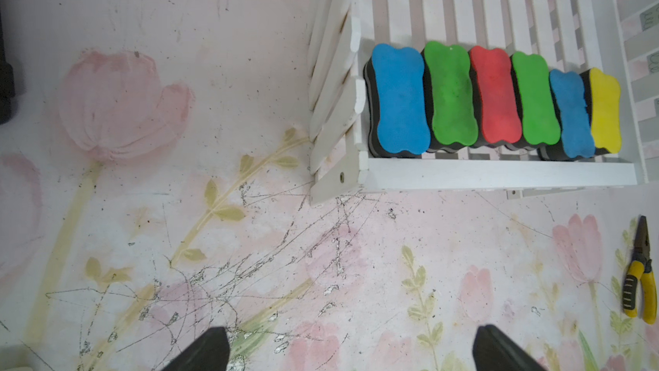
* **required fingertip move to reach the blue eraser at 393,70:** right: 28 mm, up: 78 mm and forward: 128 mm
* **the red eraser at 492,62 left/right of gripper:** right
* **the red eraser at 492,62 distance along gripper axis:** 156 mm
* **the red eraser at 492,62 vertical misalignment, end effector frame:** up: 81 mm
